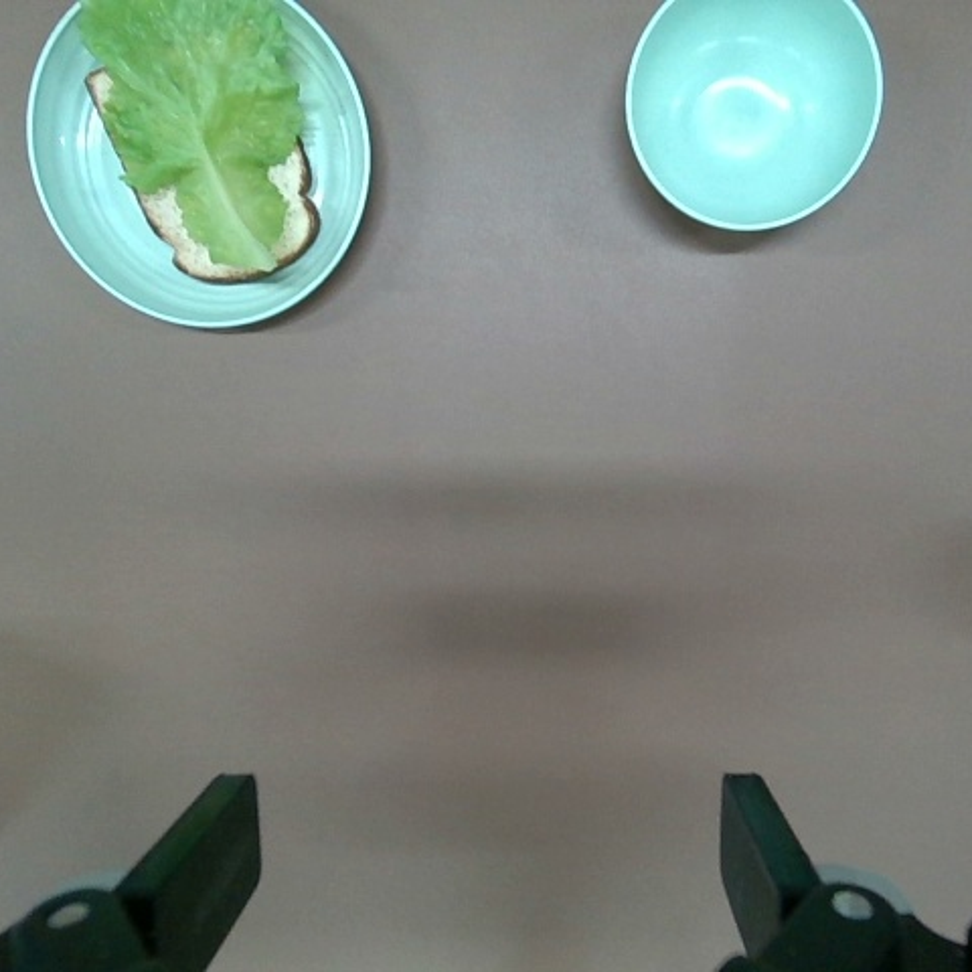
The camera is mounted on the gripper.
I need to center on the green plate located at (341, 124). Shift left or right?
Left!
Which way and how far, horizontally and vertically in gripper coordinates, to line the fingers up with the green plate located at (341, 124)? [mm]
It's 108 millimeters left and 254 millimeters up.
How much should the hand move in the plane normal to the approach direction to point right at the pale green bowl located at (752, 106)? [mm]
Go 131 millimeters right and 260 millimeters up.
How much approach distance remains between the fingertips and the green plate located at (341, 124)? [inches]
Something like 13 inches.
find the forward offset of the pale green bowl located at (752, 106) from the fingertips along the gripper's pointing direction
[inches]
12 inches forward.
